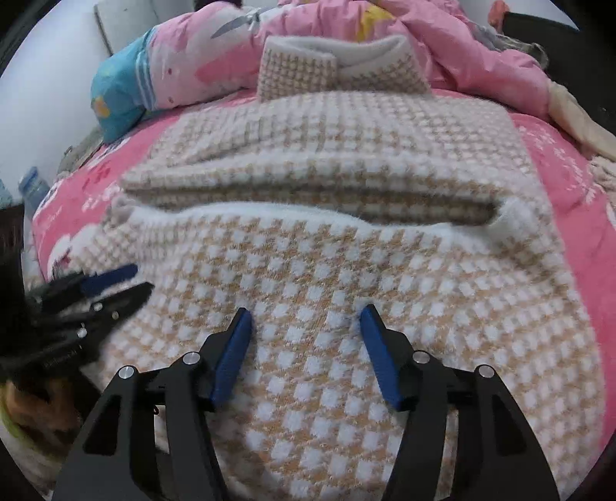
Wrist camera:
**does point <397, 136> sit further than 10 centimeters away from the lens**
Yes

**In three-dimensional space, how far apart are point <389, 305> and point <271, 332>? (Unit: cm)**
5.8 centimeters

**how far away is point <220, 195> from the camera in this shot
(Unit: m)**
0.154 meters or so.

